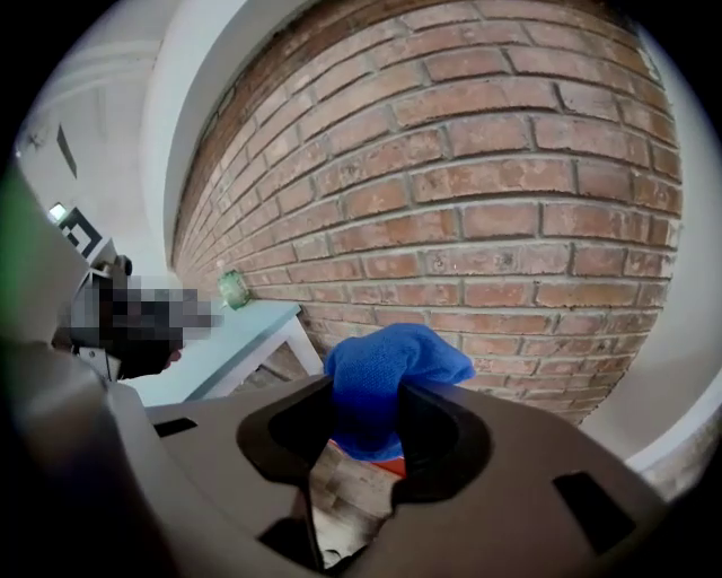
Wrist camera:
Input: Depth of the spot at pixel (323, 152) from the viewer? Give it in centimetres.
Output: 25.7
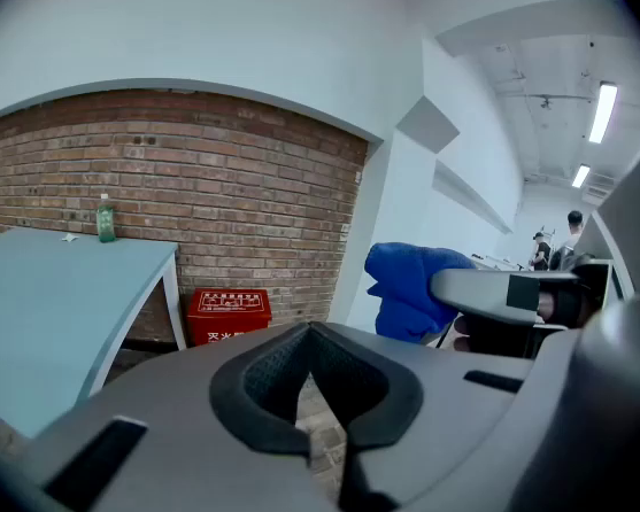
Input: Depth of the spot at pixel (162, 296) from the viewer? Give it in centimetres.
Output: 71.3
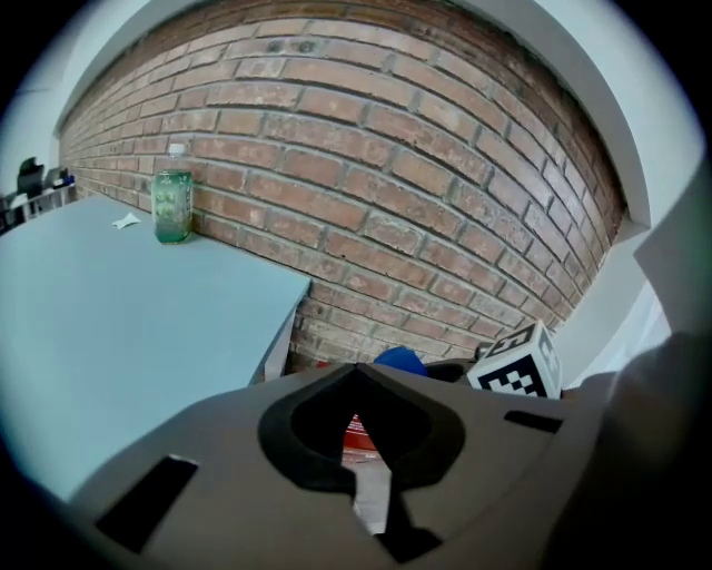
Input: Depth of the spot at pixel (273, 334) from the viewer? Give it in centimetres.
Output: 20.7
